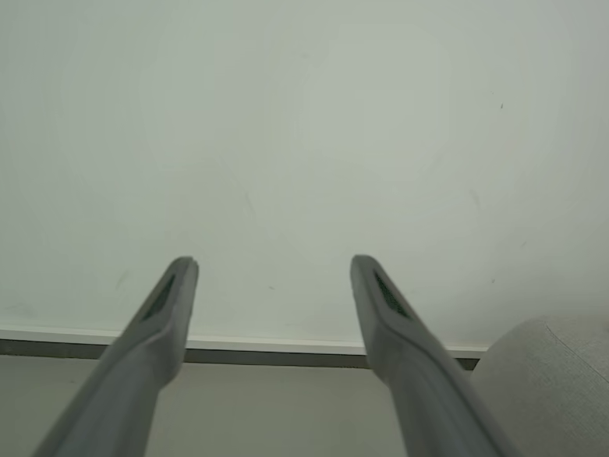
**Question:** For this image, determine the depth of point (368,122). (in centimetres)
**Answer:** Roughly 64 cm.

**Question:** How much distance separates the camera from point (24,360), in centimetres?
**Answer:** Roughly 66 cm.

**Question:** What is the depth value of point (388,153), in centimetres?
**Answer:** Roughly 67 cm.

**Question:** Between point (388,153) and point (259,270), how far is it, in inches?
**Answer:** Roughly 12 in.

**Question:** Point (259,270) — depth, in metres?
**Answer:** Roughly 0.71 m.

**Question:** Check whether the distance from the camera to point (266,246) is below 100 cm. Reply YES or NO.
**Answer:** YES.

